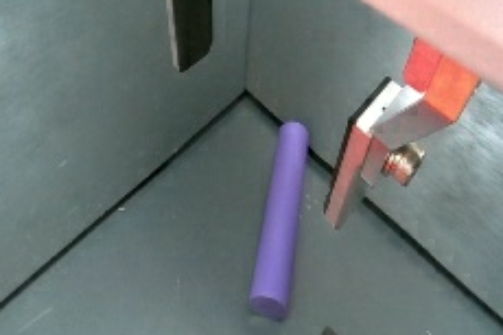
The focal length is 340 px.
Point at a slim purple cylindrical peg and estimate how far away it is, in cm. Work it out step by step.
Location: (270, 292)
Opposite edges: (265, 217), (298, 223)
Apparent size = √((298 - 265)² + (223 - 217)²) = 34 px
Actual size ≈ 2.9 cm
Distance from the camera = focal length · actual size / apparent size = 340 · 2.9 / 34 = 29.0 cm
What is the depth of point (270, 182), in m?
0.36
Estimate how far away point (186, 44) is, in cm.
13.9
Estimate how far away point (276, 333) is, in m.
0.29
